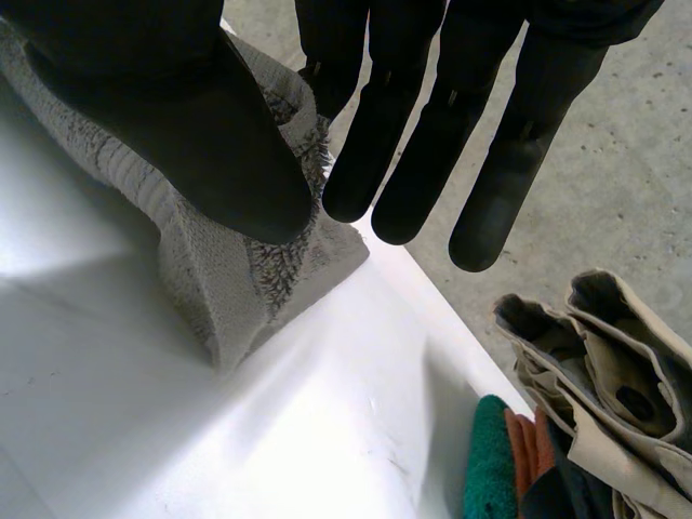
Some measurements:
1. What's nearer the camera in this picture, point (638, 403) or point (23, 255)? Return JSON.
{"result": "point (23, 255)"}
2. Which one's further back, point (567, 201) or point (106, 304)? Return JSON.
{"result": "point (567, 201)"}
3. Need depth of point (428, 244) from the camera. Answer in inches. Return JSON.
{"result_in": 24.4}
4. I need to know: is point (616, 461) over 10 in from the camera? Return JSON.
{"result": false}
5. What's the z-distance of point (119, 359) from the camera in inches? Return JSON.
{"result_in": 6.4}
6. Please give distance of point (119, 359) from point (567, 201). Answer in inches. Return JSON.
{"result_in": 21.9}
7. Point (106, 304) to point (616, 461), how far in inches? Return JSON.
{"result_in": 8.6}
